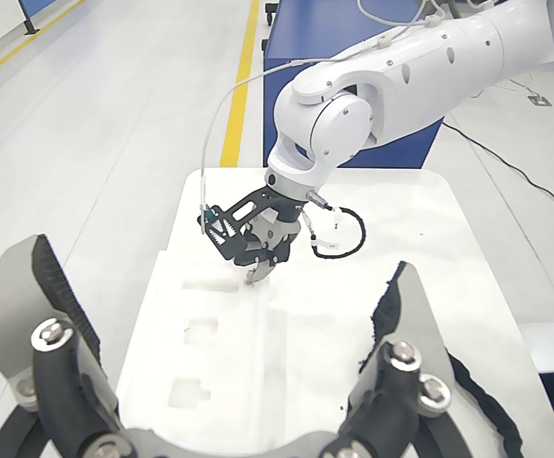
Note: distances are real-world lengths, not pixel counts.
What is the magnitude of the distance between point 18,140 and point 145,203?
47.04 inches

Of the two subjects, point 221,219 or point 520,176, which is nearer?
point 221,219

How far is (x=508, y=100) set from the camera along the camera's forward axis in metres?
2.323

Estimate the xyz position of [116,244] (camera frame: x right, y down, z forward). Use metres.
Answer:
(-0.729, 0.066, 1.377)

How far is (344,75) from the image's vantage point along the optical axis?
13.69 inches

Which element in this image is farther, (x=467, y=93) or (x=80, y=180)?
(x=80, y=180)

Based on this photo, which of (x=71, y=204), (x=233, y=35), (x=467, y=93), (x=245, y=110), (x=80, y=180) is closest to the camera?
(x=467, y=93)

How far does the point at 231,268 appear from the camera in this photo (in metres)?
0.546

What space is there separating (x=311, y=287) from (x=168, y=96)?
2156mm

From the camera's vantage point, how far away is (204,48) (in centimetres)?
281.3

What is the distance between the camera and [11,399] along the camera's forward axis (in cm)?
91.5

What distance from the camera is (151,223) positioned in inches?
57.74

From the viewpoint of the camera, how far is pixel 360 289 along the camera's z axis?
22.50 inches

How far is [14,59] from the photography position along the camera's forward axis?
9.121ft

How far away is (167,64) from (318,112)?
2.727m

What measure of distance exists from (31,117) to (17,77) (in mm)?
856

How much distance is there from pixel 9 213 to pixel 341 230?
171.5 centimetres

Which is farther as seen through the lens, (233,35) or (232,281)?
(233,35)

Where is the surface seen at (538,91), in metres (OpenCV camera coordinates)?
(1.819, -0.955, 2.426)

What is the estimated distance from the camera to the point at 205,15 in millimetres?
3371

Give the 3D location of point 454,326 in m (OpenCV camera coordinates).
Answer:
(0.279, 0.154, 0.531)

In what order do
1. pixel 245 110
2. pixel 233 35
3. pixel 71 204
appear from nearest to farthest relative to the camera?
pixel 71 204
pixel 245 110
pixel 233 35

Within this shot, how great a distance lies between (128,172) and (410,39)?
166.1cm
